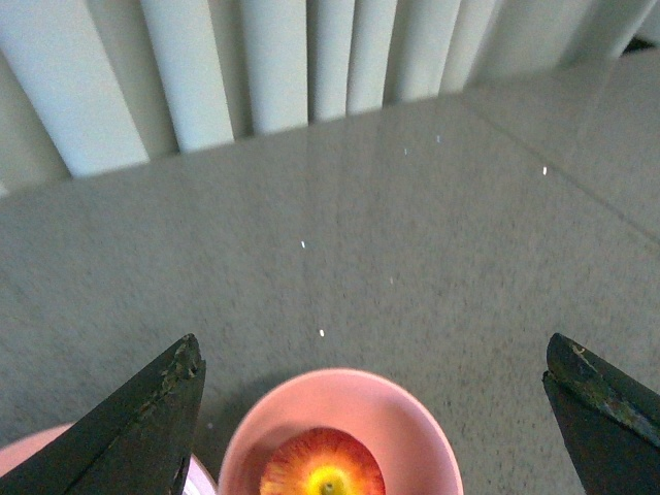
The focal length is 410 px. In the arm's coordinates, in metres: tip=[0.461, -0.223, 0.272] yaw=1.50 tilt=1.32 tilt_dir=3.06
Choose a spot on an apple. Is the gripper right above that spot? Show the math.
Apple: at (322, 461)
Where the gripper would land: below the picture
Gap right in the picture: about -0.004 m
Gap up in the picture: about 0.022 m
Picture right, in the arm's axes = (cos(yaw), sin(yaw)) = (cos(1.50), sin(1.50)) = (0.071, 0.997)
Picture up, in the arm's axes = (-sin(yaw), cos(yaw)) = (-0.997, 0.071)
Move = gap right * picture right + gap up * picture up = -0.004 * (0.071, 0.997) + 0.022 * (-0.997, 0.071) = (-0.022, -0.002) m
New position = tip + move = (0.461, -0.223) + (-0.022, -0.002) = (0.439, -0.225) m
Distance to move = sqrt((-0.022)^2 + (-0.002)^2) = 0.022 m
Lined up (within 0.02 m)? 0.022 >= 0.02, so no
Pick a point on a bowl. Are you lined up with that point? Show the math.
Bowl: at (358, 402)
Where the gripper would land: below the picture
Gap right in the picture: about 0.022 m
Gap up in the picture: about 0.070 m
Picture right, in the arm's axes = (cos(yaw), sin(yaw)) = (cos(1.50), sin(1.50)) = (0.071, 0.997)
Picture up, in the arm's axes = (-sin(yaw), cos(yaw)) = (-0.997, 0.071)
Move = gap right * picture right + gap up * picture up = 0.022 * (0.071, 0.997) + 0.070 * (-0.997, 0.071) = (-0.068, 0.027) m
New position = tip + move = (0.461, -0.223) + (-0.068, 0.027) = (0.393, -0.196) m
Distance to move = sqrt((-0.068)^2 + 0.027^2) = 0.073 m
Lined up (within 0.02 m)? 0.073 >= 0.02, so no
